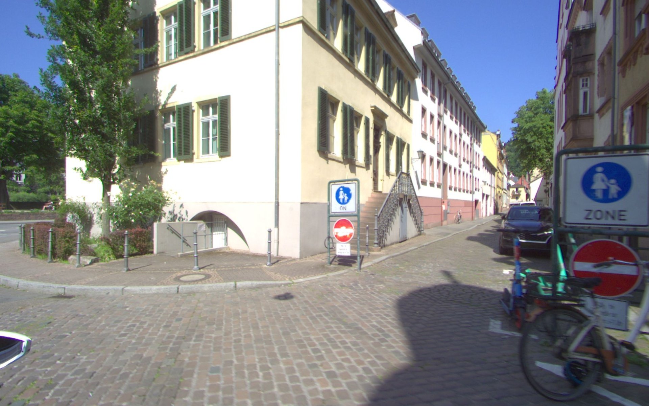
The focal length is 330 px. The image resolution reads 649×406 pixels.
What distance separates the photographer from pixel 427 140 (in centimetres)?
2250

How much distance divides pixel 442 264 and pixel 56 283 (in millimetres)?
8882

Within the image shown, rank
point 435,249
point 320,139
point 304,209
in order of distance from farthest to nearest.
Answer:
point 435,249 → point 320,139 → point 304,209

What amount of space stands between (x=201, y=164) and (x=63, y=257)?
4581mm

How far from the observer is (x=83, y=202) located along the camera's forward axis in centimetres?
1508

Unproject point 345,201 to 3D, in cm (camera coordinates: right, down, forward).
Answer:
(53, -19, 845)

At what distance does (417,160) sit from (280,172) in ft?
44.0

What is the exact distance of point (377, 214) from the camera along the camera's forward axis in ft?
36.1

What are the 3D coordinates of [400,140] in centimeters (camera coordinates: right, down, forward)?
(393, -344, 1739)

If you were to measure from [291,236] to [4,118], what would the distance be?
4000cm

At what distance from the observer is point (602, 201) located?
3564mm

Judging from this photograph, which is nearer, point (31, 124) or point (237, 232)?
point (237, 232)

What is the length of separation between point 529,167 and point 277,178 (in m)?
55.3

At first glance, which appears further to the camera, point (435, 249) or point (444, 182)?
point (444, 182)

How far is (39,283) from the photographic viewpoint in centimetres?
657

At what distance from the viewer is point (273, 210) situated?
9.72 metres

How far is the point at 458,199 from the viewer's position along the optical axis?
103 feet

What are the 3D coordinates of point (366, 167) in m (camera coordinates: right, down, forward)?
(1.70, -1.61, 13.53)

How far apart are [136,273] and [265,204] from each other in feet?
12.5

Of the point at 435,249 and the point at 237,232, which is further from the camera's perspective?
the point at 435,249

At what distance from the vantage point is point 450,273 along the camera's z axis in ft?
26.1

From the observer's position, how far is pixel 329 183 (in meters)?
10.7

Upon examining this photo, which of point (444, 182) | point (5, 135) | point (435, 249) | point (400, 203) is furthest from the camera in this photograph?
point (5, 135)
